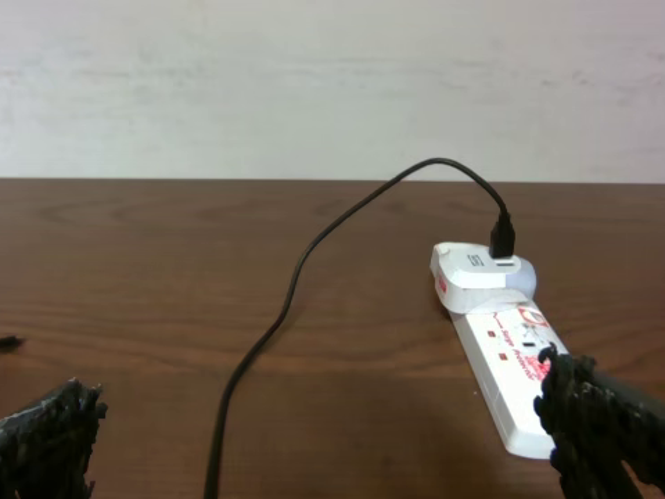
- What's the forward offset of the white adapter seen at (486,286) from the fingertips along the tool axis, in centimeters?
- 21.2 centimetres
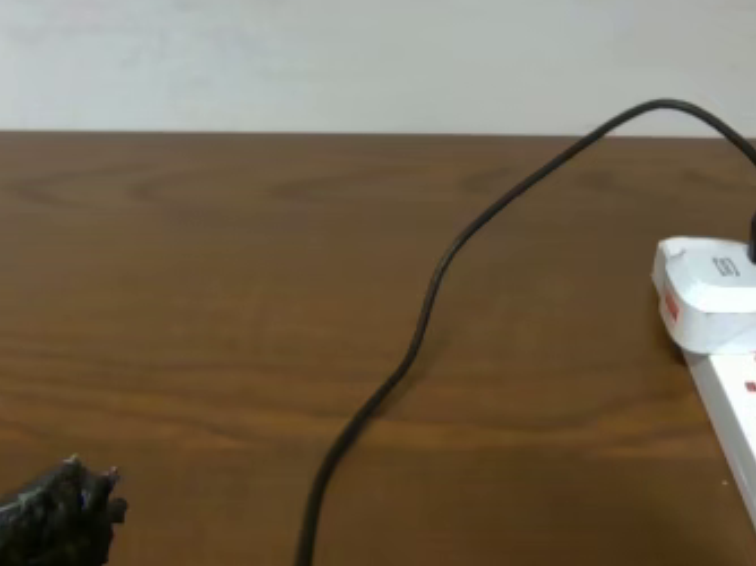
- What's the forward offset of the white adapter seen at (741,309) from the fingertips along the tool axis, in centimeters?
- 21.3 centimetres
